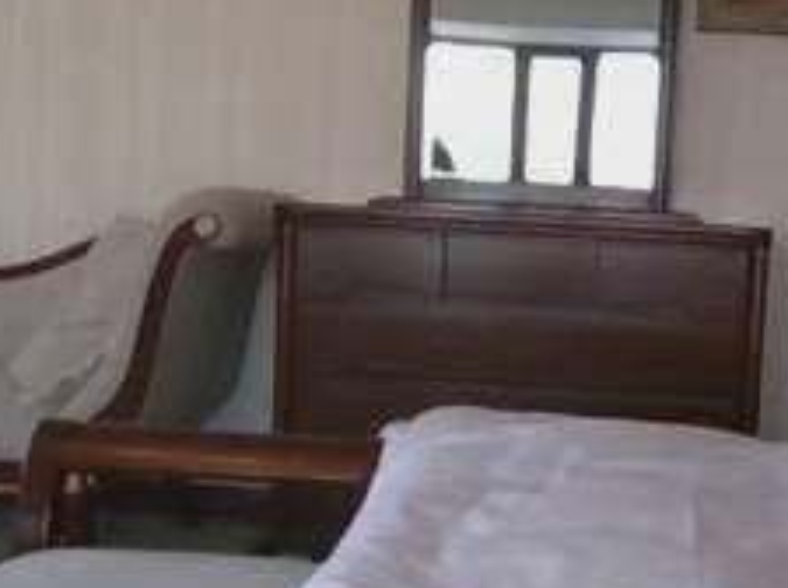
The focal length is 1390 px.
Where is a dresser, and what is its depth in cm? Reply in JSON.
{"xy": [418, 302], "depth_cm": 321.2}
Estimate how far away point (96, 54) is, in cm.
363.3
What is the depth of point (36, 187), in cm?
367.6
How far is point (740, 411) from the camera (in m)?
3.226
